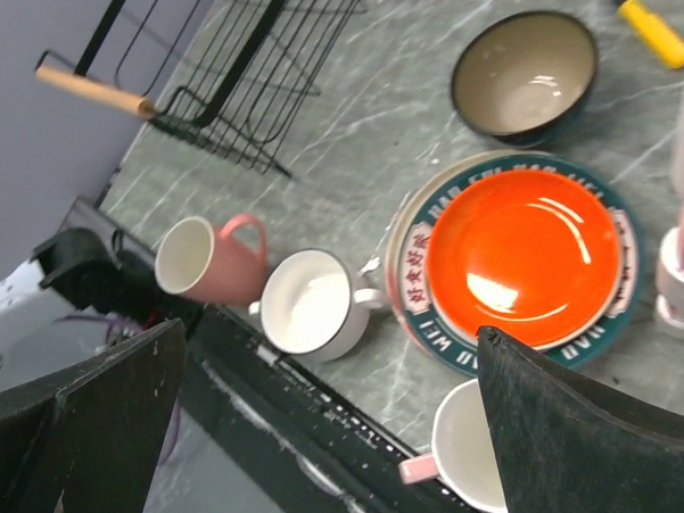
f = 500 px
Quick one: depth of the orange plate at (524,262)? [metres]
The camera is 0.412 metres from the orange plate at (524,262).
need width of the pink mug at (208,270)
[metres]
About 0.083 metres.
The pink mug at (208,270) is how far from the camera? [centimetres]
Around 49.1 centimetres.
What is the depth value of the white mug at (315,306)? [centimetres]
Roughly 53.3 centimetres from the viewpoint.
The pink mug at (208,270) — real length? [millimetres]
117 millimetres, roughly.
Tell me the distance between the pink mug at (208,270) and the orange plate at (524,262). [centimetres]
I get 29.6 centimetres.
